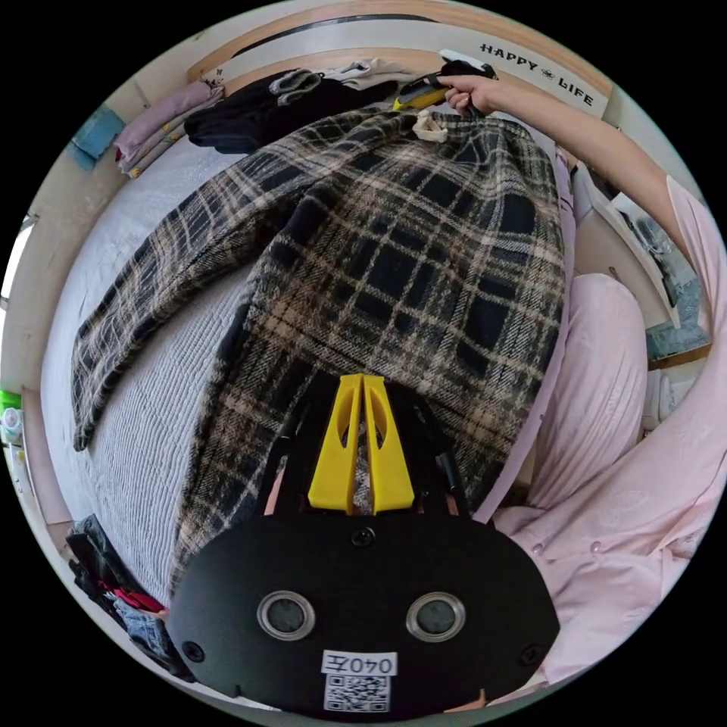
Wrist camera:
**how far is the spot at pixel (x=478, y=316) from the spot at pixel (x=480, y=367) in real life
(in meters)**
0.048 m

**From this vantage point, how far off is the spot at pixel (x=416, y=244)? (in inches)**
7.2 in

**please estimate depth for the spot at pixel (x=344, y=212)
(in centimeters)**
17.4 cm

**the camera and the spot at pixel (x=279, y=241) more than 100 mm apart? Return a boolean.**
True

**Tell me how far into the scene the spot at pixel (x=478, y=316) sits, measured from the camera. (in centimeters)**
17.8 cm

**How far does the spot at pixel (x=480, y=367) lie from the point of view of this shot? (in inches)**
6.7 in

